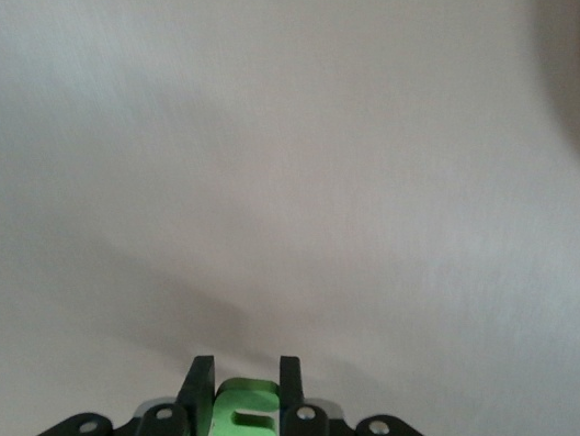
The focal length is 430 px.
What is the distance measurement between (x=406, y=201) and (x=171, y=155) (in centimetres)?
10.1

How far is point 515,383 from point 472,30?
0.496 ft

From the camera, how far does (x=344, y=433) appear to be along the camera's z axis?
11.6 centimetres

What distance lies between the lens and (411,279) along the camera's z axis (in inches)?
7.24

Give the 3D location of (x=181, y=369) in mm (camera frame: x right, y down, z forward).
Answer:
(-49, 68, 187)

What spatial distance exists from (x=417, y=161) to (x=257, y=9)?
9.1cm

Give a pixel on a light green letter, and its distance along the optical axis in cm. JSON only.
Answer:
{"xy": [245, 414], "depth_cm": 15.1}

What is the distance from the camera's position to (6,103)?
0.588 feet

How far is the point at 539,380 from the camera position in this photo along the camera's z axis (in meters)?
0.187

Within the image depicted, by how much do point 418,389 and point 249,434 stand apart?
3.19 inches

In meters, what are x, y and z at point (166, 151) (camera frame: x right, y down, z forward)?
(-0.053, -0.028, 0.180)

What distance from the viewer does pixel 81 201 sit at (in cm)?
18.2

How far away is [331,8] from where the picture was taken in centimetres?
17.7

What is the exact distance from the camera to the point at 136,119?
0.180m

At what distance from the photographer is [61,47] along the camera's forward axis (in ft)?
0.583

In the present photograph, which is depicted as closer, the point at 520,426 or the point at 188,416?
the point at 188,416
